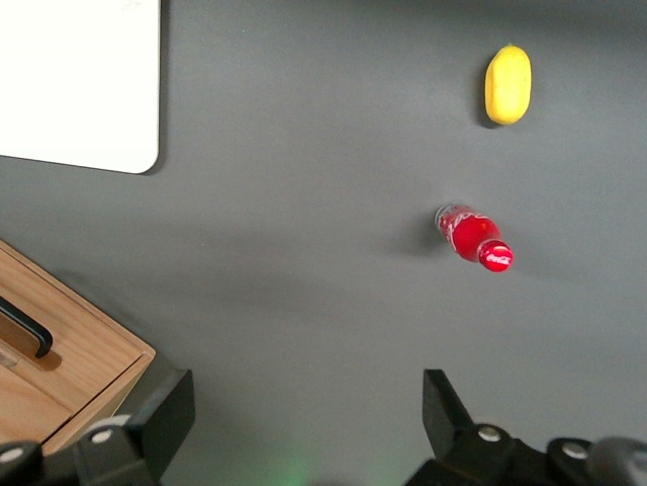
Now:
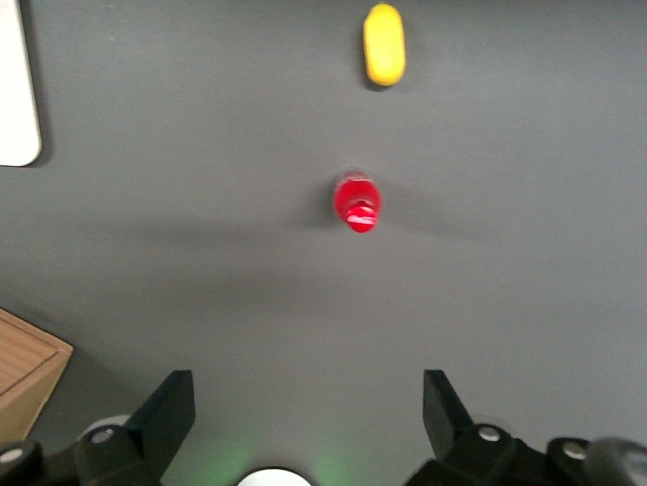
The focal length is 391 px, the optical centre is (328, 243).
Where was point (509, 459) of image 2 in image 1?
on the gripper
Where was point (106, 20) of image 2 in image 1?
[237, 43]
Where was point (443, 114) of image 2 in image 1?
[553, 156]
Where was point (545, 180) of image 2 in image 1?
out of view
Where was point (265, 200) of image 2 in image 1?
[365, 225]
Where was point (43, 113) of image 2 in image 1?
[164, 125]
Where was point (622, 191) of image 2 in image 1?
out of view
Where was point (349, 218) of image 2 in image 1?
[486, 256]
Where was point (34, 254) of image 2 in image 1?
[133, 257]
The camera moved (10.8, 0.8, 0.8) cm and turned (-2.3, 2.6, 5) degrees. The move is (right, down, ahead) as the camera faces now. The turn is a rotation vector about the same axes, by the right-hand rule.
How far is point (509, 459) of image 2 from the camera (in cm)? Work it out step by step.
Match in image 1: it moves with the camera, so can't triangulate
Depth ~ 8.8 cm
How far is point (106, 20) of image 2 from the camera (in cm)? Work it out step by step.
Match in image 1: (237, 43)
Lens distortion: small
Without the rotation = (237, 43) rotated by (2.3, -2.6, -5) degrees = (197, 30)
Shift in x = 197 - 106 = 91 px
Pixels from centre = 197 - 328 = -131 px
Depth = (focal length * move right - pixels from centre * move ahead) / shift = (391 * 10.8 - (-131) * 0.8) / 91 = (4222.8 - (-104.8)) / 91 = 4327.6 / 91 = 47.6 cm
